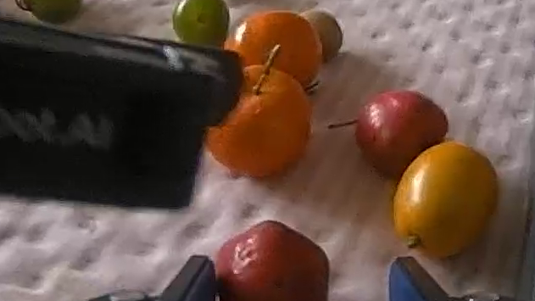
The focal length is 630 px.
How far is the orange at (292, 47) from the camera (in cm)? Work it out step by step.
Actual size: about 3.5 cm
Edges: (237, 27), (322, 58)
Apparent size = sqrt((322 - 237)^2 + (58 - 27)^2) = 90 px
Depth = focal length * actual size / apparent size = 630 * 3.5 / 90 = 24.5 cm
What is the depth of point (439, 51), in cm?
28.8
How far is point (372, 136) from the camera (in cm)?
22.1
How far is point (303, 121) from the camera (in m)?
0.220
